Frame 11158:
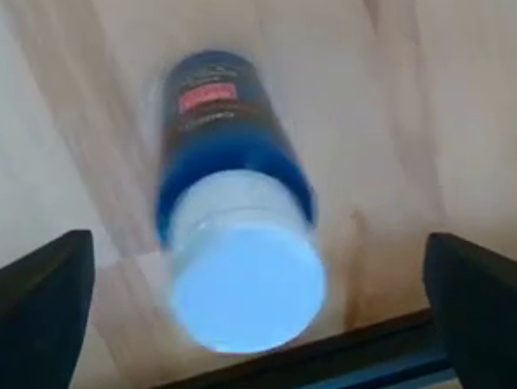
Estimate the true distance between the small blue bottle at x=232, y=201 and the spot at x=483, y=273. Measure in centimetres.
approximately 4.1 centimetres
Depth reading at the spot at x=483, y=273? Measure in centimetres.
approximately 9.2 centimetres
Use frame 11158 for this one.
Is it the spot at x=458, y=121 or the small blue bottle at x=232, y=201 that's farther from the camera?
the spot at x=458, y=121
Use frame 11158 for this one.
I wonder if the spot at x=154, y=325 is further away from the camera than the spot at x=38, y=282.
yes
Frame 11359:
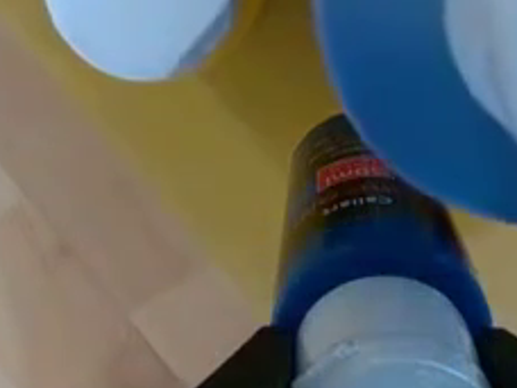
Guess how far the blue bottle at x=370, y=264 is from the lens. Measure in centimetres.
approximately 10.5 centimetres
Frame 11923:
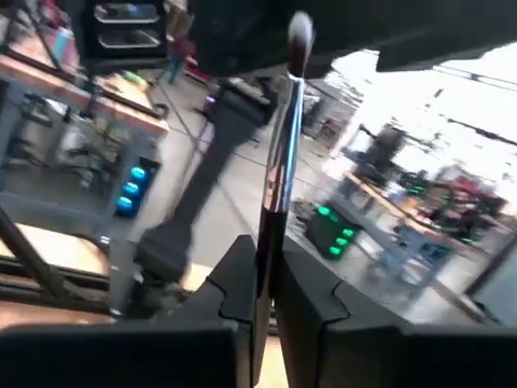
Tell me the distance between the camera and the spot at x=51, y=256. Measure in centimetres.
approximately 58.9 centimetres
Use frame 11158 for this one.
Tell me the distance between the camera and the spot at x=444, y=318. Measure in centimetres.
approximately 10.3 centimetres
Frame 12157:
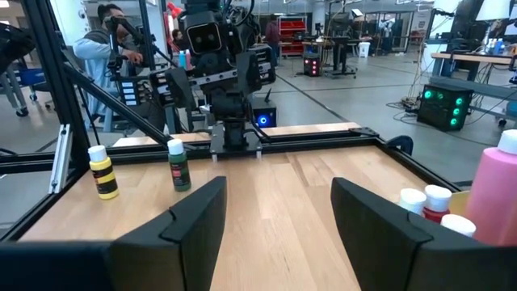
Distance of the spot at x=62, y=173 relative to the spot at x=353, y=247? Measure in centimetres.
approximately 62.3 centimetres
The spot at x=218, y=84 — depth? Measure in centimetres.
approximately 40.3 centimetres
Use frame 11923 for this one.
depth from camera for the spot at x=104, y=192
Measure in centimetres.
approximately 223.4 centimetres
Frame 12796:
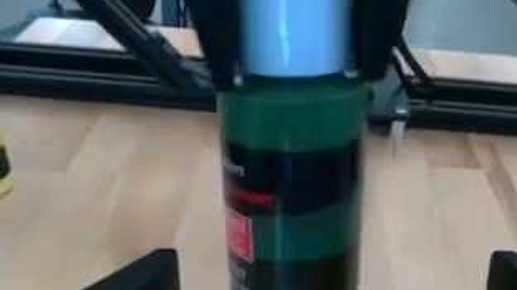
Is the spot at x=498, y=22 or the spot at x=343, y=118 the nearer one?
the spot at x=343, y=118
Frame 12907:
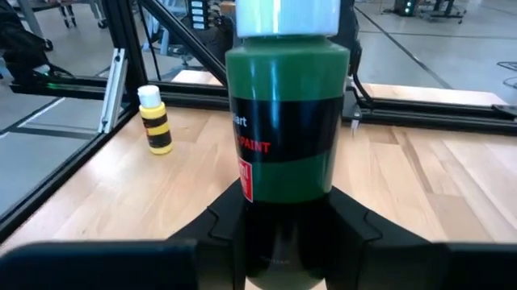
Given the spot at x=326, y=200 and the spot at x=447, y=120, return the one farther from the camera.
the spot at x=447, y=120
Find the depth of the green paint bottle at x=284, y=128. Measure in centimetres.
approximately 6.4 centimetres
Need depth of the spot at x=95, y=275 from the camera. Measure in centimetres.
approximately 3.4 centimetres
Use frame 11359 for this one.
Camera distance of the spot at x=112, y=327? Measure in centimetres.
approximately 24.0 centimetres
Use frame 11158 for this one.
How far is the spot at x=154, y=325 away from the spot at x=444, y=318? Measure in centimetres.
approximately 14.4 centimetres
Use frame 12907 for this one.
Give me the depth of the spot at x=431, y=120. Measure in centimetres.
approximately 46.2 centimetres
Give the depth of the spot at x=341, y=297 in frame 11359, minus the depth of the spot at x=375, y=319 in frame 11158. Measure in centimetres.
-13.8 centimetres
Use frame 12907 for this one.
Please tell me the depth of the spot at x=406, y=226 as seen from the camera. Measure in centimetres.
approximately 29.8 centimetres
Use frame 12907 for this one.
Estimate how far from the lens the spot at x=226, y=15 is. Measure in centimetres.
approximately 163.3 centimetres
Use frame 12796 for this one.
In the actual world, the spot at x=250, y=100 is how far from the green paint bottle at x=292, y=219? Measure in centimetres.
approximately 2.7 centimetres
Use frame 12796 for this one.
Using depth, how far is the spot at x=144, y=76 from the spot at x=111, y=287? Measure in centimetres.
approximately 43.8 centimetres
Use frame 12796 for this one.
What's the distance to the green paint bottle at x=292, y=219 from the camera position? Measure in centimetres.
approximately 11.5 centimetres
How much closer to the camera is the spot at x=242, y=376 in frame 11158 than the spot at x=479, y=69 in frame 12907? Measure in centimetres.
284.3 centimetres
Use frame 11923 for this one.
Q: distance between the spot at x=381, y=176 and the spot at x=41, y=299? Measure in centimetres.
approximately 392.5 centimetres
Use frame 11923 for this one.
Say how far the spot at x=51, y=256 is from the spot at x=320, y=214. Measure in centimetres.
approximately 357.3 centimetres
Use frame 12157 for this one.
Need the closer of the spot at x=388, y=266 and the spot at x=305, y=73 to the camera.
the spot at x=388, y=266
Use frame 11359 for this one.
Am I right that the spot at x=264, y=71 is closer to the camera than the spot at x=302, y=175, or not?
no
